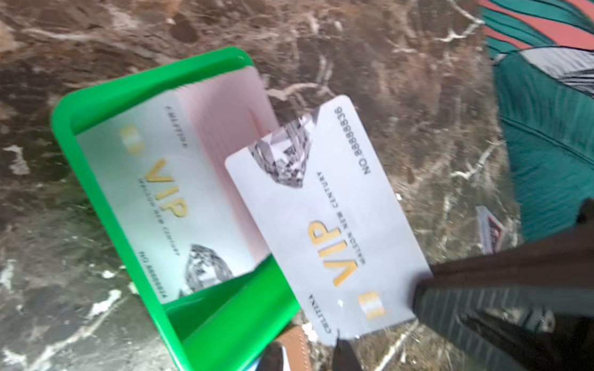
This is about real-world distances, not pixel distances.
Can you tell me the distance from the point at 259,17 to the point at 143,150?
0.132 meters

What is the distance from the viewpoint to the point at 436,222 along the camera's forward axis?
38.4 centimetres

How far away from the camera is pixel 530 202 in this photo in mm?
613

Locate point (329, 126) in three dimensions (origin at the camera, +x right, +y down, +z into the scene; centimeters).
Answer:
(1.1, -1.9, 12.2)

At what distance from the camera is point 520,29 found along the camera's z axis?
562 mm

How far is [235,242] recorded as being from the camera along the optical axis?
17.0 centimetres

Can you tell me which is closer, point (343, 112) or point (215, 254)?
point (343, 112)

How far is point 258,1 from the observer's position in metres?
0.241

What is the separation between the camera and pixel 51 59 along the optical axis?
0.161m

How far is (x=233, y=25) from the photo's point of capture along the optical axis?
0.226 metres

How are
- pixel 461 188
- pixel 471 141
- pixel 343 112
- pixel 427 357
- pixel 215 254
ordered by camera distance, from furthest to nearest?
pixel 471 141 > pixel 461 188 > pixel 427 357 > pixel 215 254 > pixel 343 112

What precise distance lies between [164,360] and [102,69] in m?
0.139

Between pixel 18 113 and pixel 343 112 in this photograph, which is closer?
pixel 343 112

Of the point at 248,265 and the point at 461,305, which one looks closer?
the point at 461,305

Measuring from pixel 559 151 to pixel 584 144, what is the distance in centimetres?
3.5

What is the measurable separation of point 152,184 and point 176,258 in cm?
3.5

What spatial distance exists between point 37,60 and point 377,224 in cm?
16.0

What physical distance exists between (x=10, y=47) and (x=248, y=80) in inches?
4.00

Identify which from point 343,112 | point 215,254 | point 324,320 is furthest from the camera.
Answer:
point 215,254

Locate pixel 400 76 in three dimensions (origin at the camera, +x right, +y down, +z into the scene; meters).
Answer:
(0.106, -0.106, 0.358)

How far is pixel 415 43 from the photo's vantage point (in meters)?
0.382

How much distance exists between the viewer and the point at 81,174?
13.3 centimetres

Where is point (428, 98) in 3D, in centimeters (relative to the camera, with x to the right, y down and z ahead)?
(14.8, -9.3, 39.4)
